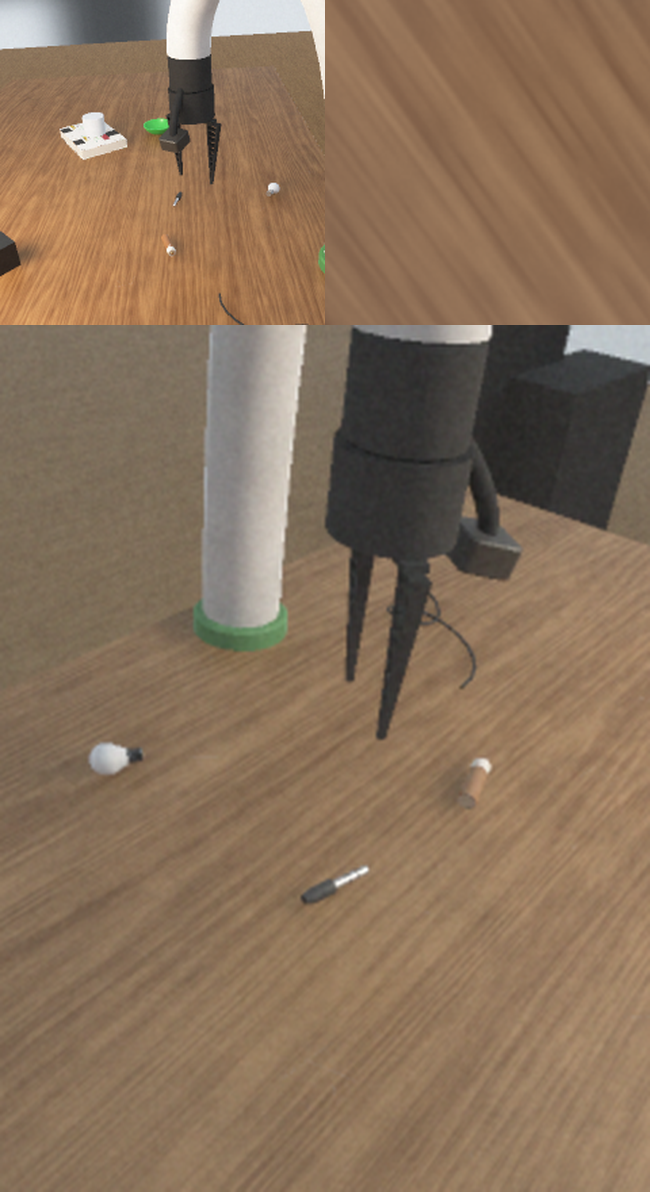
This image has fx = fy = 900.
Now find how far pixel (538,242) is from pixel (363,25). (Unit: inches)
Looks like 2.3 inches.
Depth to pixel (538,242), please. (Unit: inches)
Roughly 7.6 inches from the viewpoint.
Please estimate how far pixel (349,160) lies from pixel (565,142). (Unit: inches)
They're about 1.8 inches apart.
